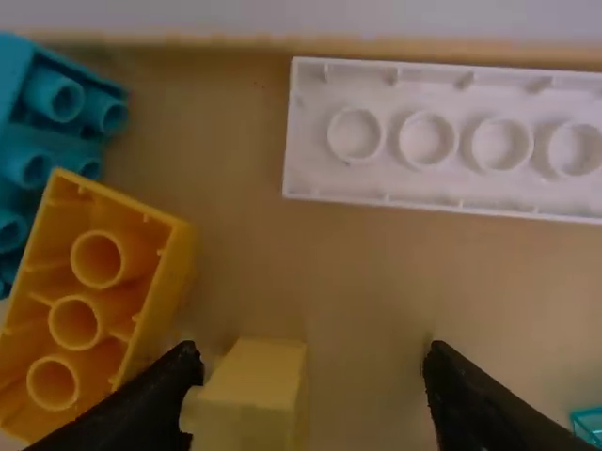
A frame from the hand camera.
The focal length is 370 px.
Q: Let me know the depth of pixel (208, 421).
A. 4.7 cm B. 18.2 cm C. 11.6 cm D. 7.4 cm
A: D
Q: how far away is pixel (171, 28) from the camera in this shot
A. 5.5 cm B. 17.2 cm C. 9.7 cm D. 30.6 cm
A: C
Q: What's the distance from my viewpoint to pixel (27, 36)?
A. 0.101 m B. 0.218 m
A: A
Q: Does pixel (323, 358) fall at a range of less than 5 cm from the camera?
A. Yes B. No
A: B
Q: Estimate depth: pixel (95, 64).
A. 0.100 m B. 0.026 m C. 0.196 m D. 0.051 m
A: A
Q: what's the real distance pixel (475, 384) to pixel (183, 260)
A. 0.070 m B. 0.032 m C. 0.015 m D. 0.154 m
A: A
